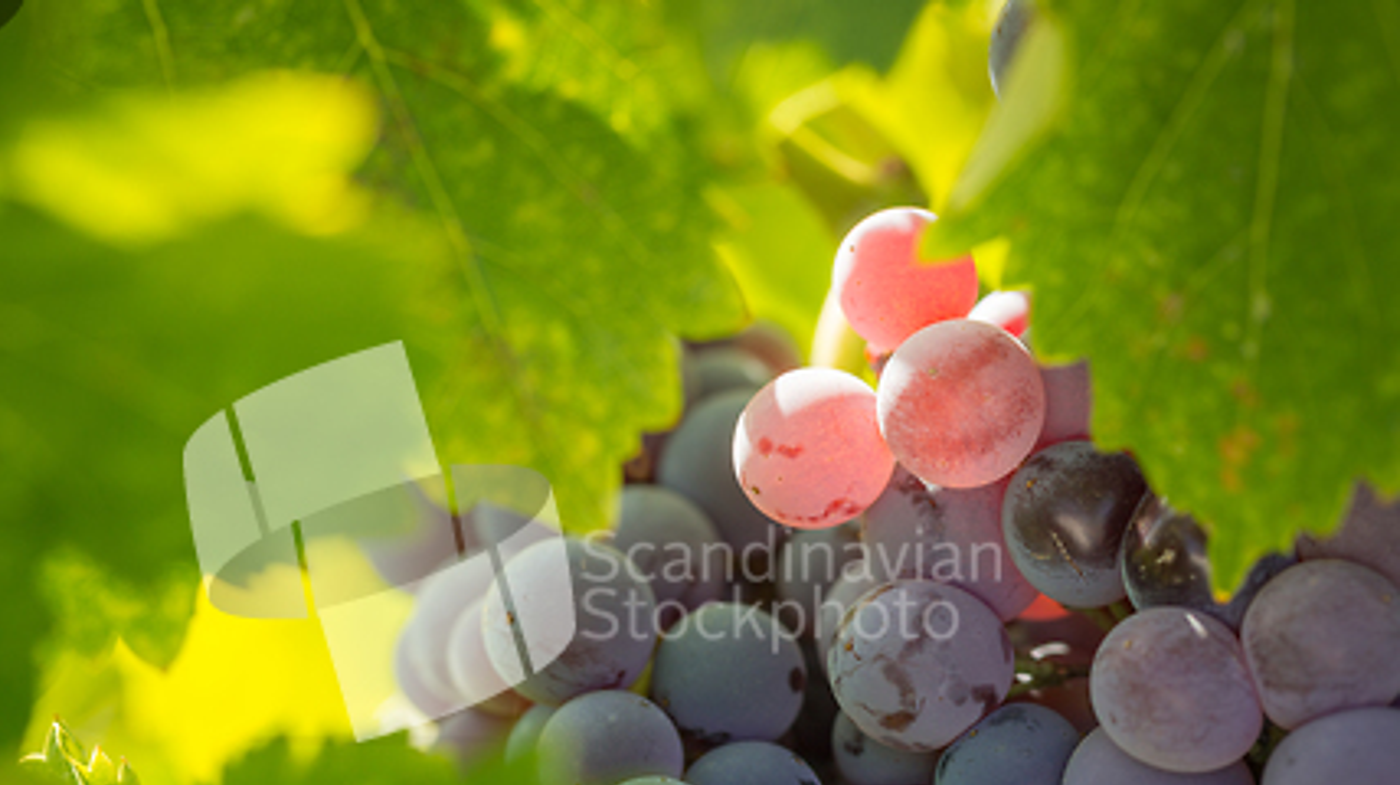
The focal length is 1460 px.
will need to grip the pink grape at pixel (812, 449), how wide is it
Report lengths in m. 0.012
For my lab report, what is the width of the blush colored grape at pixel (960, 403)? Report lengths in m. 0.012
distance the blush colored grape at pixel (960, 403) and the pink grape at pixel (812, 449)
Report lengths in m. 0.012
